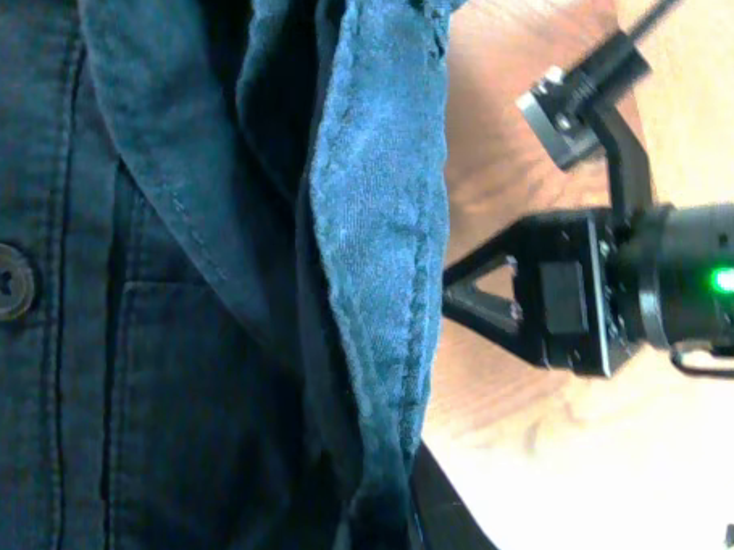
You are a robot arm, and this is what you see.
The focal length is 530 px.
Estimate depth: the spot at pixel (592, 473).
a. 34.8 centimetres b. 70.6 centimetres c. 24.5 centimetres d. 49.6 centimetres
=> d
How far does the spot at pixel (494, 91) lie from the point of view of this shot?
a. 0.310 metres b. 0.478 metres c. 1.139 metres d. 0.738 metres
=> b
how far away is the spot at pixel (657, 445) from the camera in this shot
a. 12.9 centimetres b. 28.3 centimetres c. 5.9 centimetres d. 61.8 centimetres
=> d
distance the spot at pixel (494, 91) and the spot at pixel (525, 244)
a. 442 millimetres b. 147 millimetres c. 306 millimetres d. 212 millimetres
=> c
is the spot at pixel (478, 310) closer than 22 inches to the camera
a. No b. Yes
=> b
